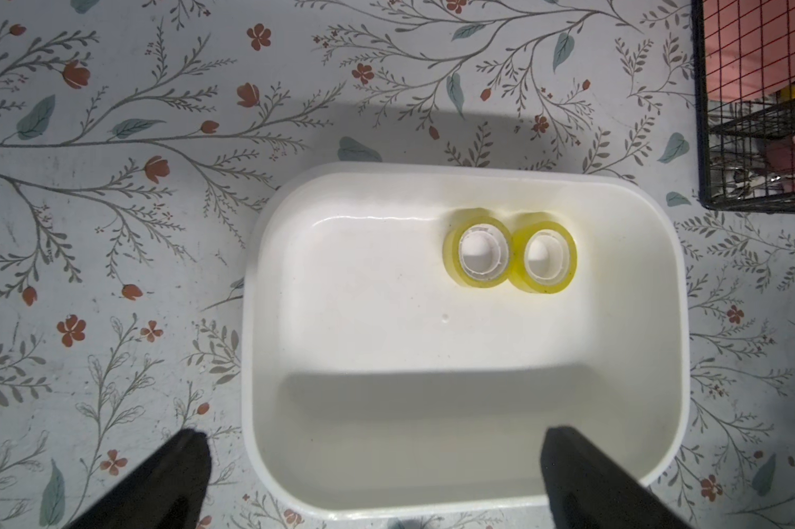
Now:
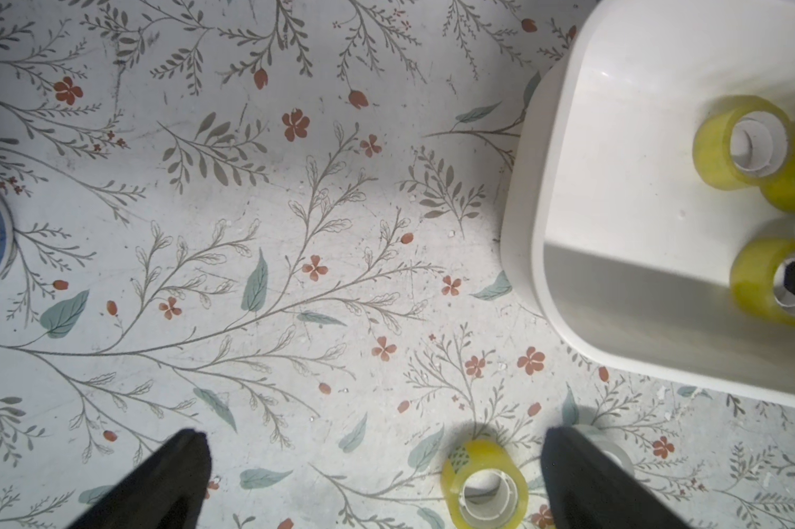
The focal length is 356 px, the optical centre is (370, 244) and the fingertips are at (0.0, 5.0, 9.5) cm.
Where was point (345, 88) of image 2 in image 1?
[117, 284]
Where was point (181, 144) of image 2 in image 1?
out of view
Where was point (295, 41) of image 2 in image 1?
[59, 254]
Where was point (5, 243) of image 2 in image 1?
out of view
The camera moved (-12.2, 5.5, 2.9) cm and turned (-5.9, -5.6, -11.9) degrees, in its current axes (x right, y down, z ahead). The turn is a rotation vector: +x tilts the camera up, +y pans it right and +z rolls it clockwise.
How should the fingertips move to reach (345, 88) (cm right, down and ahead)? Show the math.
In image 1: (117, 284)
Lens distortion: small
Corrected for the turn = (117, 284) rotated by (5.9, 5.6, 11.9) degrees = (167, 200)
Parallax in x = 167 - 345 = -178 px
Pixels from centre = 167 - 370 = -203 px
Depth = (focal length * move right - pixels from centre * move ahead) / parallax = (356 * (-12.2) - (-203) * 2.9) / (-178) = (-4343.2 - (-588.7)) / (-178) = -3754.5 / (-178) = 21.1 cm
Right of the camera ≈ -1.5 cm
Down from the camera ≈ -8.7 cm
From the fingertips = (right, down, depth) - fingertips = (-1.5, -8.7, 21.1) - (0.0, 5.0, 9.5) = (-1.5, -13.7, 11.6) cm
Between the fingers? no
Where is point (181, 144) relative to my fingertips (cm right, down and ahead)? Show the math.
In image 1: out of view, so can't triangulate
Depth by eye ≈ 20.7 cm
Right of the camera ≈ -11.1 cm
Down from the camera ≈ -5.5 cm
From the fingertips = (right, down, depth) - fingertips = (-11.1, -5.5, 20.7) - (0.0, 5.0, 9.5) = (-11.1, -10.5, 11.2) cm
Between the fingers? no
